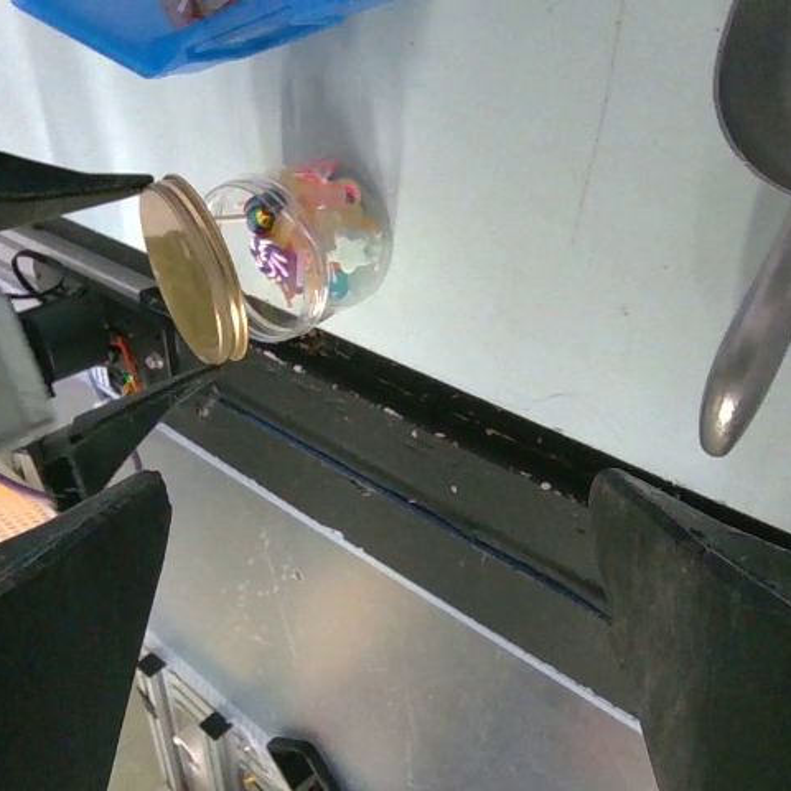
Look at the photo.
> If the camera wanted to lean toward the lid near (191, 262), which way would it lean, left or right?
left
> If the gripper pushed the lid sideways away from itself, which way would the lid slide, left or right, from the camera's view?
left
